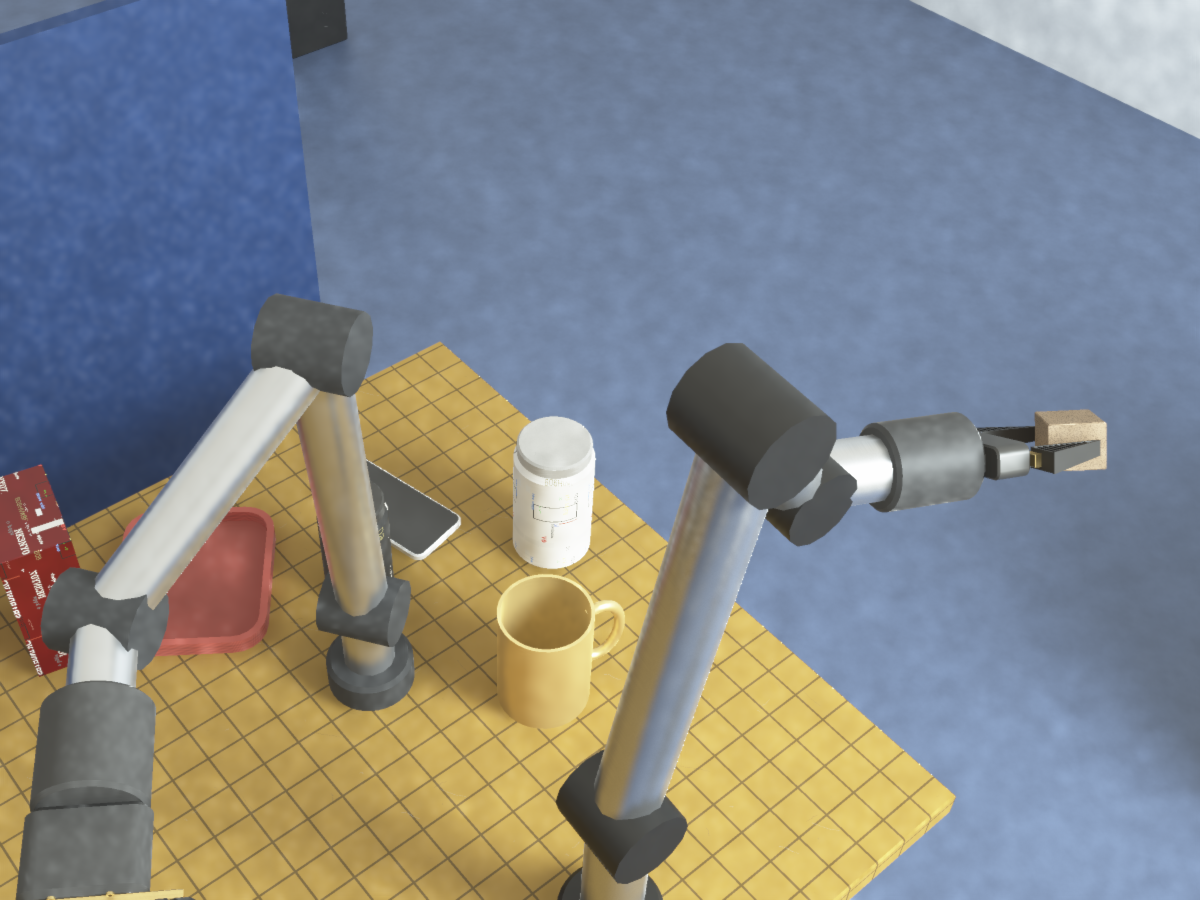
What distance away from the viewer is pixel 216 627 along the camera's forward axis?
135.5 centimetres

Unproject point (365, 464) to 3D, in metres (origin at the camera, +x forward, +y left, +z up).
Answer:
(1.093, 0.177, -0.011)

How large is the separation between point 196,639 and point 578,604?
355mm

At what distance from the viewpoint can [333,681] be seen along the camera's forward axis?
1.288 m

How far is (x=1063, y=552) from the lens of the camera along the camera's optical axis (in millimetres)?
2309

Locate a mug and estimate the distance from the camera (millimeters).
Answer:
(548,674), 1239 millimeters

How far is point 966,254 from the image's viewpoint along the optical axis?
2.841 meters

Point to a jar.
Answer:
(553, 492)

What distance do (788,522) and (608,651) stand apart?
35.4cm

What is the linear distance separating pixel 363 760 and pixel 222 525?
31.3 centimetres

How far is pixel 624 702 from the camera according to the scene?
956 millimetres

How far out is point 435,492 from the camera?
4.893ft

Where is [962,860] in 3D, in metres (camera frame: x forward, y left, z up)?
(1.920, -0.479, -0.543)

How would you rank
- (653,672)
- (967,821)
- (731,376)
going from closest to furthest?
(731,376) < (653,672) < (967,821)

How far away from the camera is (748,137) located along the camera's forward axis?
309.0 centimetres

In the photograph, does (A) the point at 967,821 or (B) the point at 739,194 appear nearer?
(A) the point at 967,821

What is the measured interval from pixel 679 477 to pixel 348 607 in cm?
122.0

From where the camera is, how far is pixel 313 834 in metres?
1.215

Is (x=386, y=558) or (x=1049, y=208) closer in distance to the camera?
(x=386, y=558)
